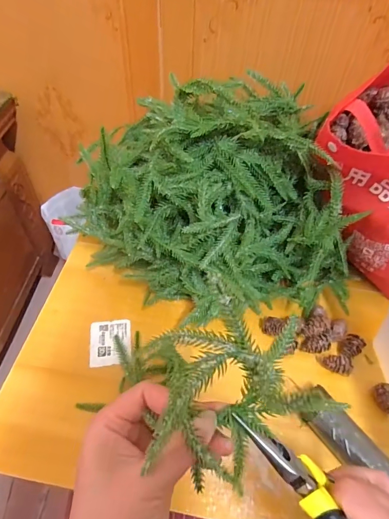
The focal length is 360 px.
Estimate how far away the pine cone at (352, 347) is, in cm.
43.6
